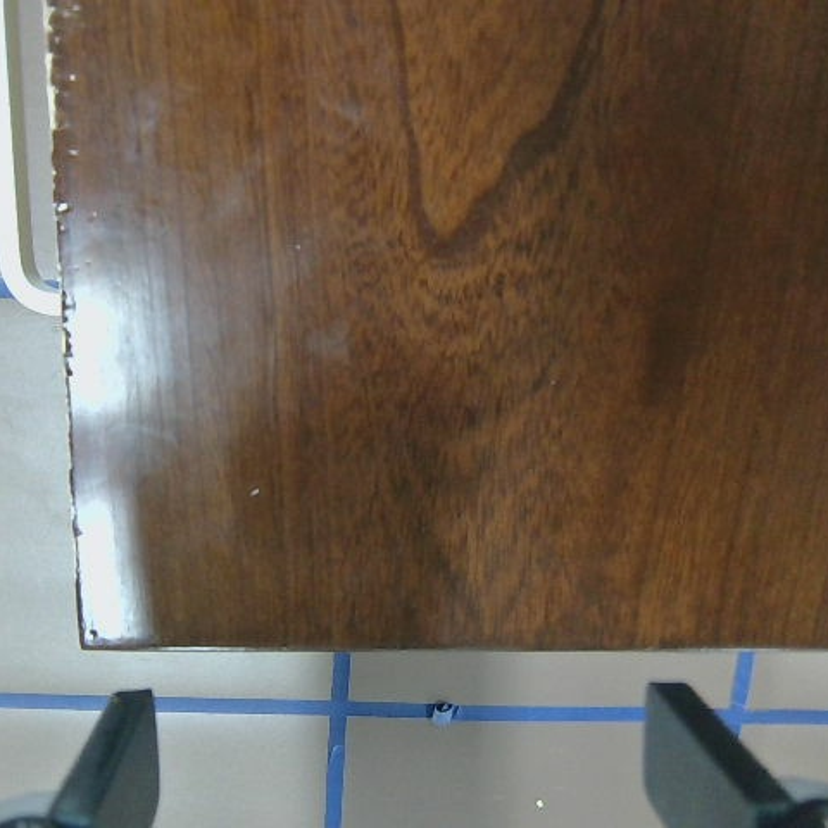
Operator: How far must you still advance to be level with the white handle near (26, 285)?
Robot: About 11.5 cm
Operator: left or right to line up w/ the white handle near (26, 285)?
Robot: Left
